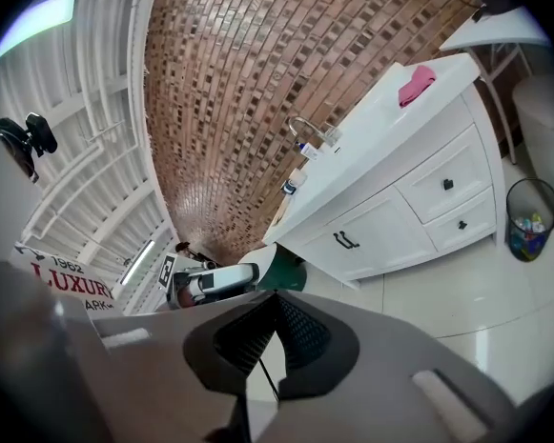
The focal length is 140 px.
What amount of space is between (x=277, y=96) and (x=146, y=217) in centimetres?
413.2

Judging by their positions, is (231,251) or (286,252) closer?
(286,252)

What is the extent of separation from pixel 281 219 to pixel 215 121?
889 mm

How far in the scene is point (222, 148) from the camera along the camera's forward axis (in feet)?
3.549

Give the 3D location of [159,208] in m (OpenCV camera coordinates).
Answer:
(-3.265, -0.373, 3.374)

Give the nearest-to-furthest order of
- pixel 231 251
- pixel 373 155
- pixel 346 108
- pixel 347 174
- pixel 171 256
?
pixel 171 256 < pixel 373 155 < pixel 347 174 < pixel 346 108 < pixel 231 251

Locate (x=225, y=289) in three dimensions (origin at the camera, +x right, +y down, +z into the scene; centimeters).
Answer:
(-7.1, 9.3, 18.1)

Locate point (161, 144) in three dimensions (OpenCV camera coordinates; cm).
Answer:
(-134.5, -89.8, 129.9)

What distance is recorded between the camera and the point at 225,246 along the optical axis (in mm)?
2891

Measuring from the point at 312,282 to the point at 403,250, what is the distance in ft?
3.848

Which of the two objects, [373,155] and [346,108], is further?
[346,108]

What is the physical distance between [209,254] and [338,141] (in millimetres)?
4554

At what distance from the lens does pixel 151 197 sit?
9.135 feet

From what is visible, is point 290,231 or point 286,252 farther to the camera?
point 286,252

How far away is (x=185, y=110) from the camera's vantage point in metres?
0.898

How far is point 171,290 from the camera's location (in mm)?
184

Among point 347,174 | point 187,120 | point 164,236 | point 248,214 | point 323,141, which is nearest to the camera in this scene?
point 347,174

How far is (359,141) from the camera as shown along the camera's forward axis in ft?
1.630

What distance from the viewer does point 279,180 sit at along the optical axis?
112.8 cm

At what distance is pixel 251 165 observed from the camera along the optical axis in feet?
3.664

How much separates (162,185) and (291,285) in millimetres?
2545

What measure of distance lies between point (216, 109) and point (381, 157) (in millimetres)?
1081

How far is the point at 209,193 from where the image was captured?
1663 mm
